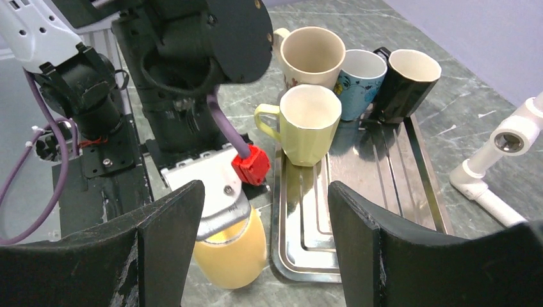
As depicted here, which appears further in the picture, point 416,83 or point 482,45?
point 482,45

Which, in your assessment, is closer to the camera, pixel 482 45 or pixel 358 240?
pixel 358 240

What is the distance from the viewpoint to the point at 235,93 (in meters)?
0.537

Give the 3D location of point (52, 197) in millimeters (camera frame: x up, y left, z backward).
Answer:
(-60, 293, -360)

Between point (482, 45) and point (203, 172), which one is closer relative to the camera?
point (203, 172)

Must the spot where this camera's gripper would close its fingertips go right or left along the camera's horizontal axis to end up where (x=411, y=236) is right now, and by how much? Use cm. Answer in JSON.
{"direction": "right", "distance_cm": 4.0}

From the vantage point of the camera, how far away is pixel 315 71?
0.458 meters

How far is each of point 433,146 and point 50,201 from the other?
0.590 meters

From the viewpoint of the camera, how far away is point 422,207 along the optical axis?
42.2cm

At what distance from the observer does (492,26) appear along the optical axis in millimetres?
562

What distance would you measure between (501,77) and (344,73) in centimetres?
39.5

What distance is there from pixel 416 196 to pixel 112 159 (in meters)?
0.477

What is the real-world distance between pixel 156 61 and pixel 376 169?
14.72 inches

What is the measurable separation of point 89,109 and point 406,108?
1.617 ft

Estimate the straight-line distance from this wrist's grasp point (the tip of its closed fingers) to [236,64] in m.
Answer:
0.073

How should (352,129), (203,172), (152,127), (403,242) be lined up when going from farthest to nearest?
(352,129), (152,127), (203,172), (403,242)

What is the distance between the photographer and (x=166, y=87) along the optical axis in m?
0.189

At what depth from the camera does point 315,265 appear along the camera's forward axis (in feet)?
1.196

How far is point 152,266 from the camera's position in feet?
0.293

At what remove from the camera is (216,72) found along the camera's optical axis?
160 millimetres

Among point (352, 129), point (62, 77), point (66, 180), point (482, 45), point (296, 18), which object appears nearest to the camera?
point (62, 77)

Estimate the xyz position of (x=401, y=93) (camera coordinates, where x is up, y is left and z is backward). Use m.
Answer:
(0.094, -0.200, -0.444)

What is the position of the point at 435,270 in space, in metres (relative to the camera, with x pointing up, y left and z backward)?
(-0.022, -0.029, -0.051)

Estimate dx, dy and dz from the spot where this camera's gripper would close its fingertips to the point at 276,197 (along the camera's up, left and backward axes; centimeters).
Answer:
(-5.0, -0.5, -26.6)

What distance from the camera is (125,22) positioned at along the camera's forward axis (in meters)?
0.186

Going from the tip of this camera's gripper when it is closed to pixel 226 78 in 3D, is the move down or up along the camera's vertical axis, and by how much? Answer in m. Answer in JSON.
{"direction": "up", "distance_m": 0.061}

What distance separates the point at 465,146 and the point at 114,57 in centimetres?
70.9
